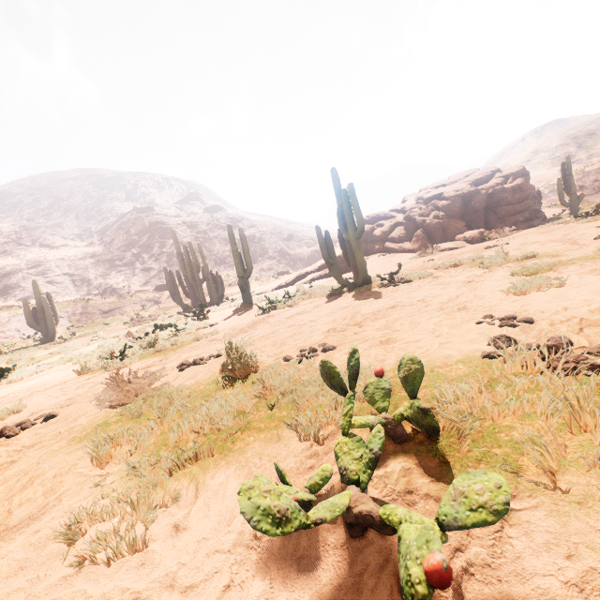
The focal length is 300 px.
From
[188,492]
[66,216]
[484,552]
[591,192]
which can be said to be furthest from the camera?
[66,216]

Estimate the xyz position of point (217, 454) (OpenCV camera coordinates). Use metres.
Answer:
(-0.55, 1.04, 2.03)

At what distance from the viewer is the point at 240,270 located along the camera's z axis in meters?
12.7

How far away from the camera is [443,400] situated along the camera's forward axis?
1789 mm

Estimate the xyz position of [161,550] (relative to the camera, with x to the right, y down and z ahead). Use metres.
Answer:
(-0.63, 1.14, 1.37)

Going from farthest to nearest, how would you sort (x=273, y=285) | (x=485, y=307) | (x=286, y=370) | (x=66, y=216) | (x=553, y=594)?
(x=66, y=216) → (x=273, y=285) → (x=485, y=307) → (x=286, y=370) → (x=553, y=594)

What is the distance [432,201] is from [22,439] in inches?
836

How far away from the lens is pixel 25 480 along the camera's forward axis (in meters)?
2.38

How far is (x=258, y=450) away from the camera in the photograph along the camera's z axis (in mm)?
1964

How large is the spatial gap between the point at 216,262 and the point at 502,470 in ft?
170

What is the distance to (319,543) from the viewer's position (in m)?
1.21

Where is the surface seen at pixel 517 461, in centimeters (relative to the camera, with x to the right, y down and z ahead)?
(97, 73, 135)

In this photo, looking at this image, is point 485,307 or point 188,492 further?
point 485,307

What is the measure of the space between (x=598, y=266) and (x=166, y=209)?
3007 inches

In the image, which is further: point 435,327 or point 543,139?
point 543,139

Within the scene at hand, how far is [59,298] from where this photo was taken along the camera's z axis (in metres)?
41.5

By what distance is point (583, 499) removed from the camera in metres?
1.10

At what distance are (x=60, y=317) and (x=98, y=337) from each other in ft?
56.8

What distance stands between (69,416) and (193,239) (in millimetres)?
54808

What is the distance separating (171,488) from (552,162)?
7356cm

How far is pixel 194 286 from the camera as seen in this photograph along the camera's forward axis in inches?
787

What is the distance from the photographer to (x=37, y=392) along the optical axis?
5.88 meters
